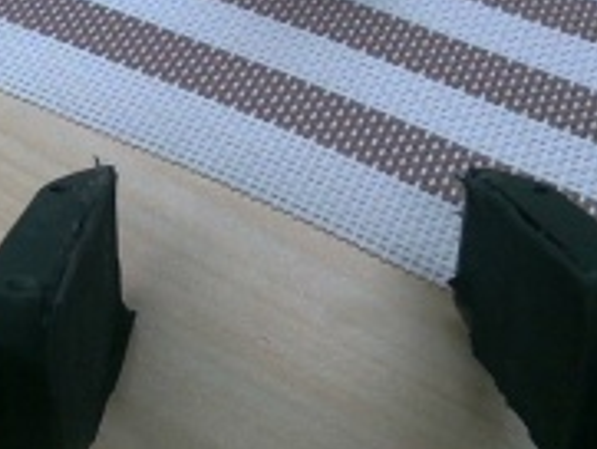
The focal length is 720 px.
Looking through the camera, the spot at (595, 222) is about 3.2 inches away.
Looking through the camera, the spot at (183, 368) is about 4.2 inches away.
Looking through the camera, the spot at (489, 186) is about 3.6 inches away.
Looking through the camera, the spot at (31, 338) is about 2.5 inches away.
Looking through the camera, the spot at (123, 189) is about 4.6 inches away.
